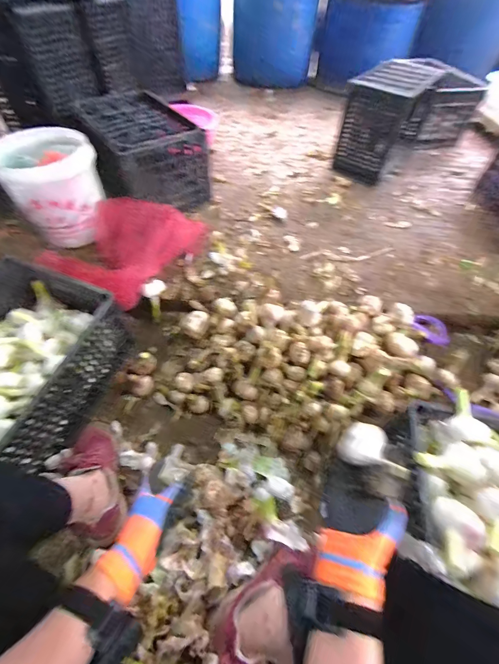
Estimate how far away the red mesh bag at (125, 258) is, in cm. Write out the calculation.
Edges: (37, 261), (207, 229)
Real size ≈ 51.5 cm
Apparent size = √((207 - 37)² + (261 - 229)²) = 173 px
Focal length ≈ 290 px
Distance = focal length · real size / apparent size = 290 · 51.5 / 173 = 86.3 cm
